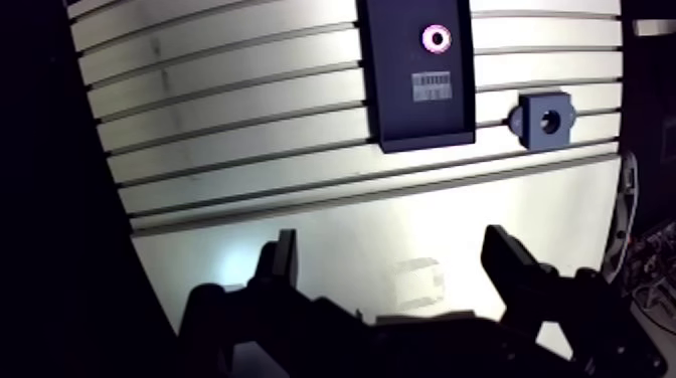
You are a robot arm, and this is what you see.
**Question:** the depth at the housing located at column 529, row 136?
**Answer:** Along the camera's viewing axis, the housing located at column 529, row 136 is 47.2 cm out.

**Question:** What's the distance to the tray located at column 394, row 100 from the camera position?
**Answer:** The tray located at column 394, row 100 appears at a camera distance of 46.5 cm.

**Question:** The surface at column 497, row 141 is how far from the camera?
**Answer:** Seen from the camera, the surface at column 497, row 141 lies at a depth of 49.7 cm.

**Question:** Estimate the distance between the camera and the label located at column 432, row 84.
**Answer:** The image puts the label located at column 432, row 84 at a depth of 45.8 cm.

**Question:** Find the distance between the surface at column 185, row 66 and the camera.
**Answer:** In camera coordinates, the surface at column 185, row 66 has a depth of 44.4 cm.

